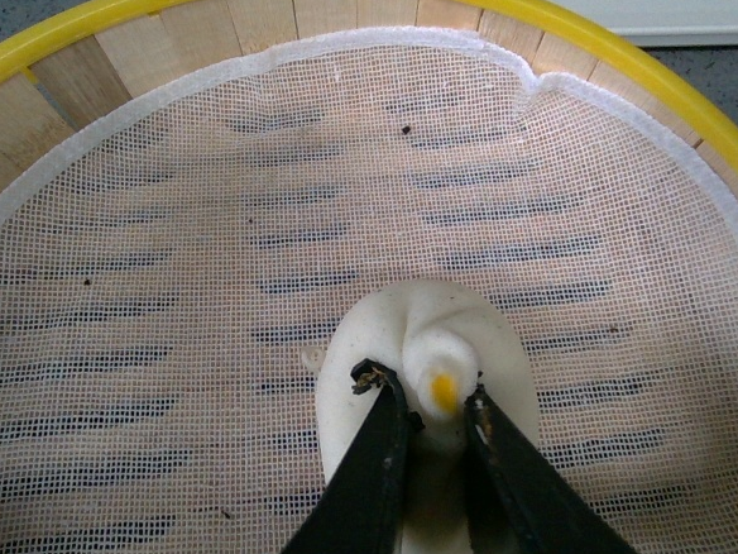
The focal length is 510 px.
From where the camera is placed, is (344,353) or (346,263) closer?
(344,353)

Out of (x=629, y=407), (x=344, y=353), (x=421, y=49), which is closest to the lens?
(x=344, y=353)

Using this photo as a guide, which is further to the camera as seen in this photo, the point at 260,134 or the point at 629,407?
the point at 260,134

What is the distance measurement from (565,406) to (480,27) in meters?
0.104

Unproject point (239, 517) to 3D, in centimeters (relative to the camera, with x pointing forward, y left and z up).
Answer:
(11.3, 2.9, -5.5)

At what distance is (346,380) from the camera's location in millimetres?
96

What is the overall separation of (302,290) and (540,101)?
0.283 ft

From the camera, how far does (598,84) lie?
0.437 feet

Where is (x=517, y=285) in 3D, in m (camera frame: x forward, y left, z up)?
(0.138, -0.041, -0.002)

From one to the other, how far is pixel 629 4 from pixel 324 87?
16.0 cm

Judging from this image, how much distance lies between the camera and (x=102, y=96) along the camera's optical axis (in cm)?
13.6

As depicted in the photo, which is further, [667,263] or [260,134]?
[260,134]

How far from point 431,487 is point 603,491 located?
2.22 inches

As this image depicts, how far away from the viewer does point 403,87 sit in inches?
6.03

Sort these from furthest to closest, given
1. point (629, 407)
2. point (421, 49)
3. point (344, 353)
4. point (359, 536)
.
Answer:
point (421, 49)
point (629, 407)
point (344, 353)
point (359, 536)

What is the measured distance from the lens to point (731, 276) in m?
0.121

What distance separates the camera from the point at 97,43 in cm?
12.7

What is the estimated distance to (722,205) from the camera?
12.1cm

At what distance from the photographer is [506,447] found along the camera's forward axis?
7.4 centimetres

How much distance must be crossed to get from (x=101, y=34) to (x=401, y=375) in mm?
111

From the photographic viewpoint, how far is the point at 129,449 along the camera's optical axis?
0.390 feet

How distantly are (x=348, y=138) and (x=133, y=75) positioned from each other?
6.1cm

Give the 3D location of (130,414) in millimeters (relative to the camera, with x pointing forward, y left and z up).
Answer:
(123, 58, -33)
